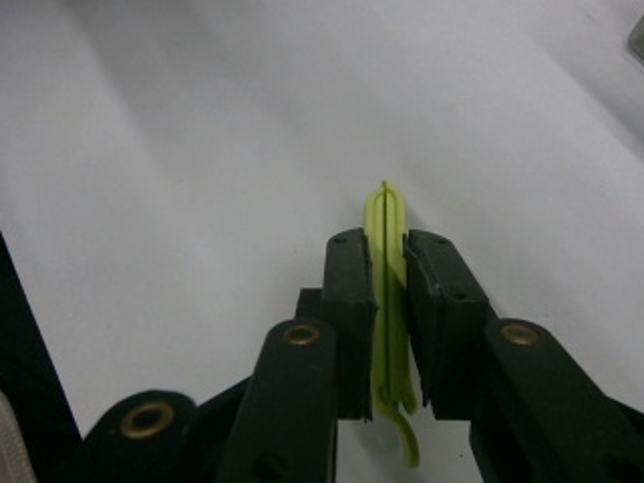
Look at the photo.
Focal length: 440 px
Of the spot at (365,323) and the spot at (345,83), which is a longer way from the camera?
The spot at (345,83) is farther.

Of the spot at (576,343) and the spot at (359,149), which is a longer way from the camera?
The spot at (359,149) is farther.

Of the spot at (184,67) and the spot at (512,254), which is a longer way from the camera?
The spot at (184,67) is farther.

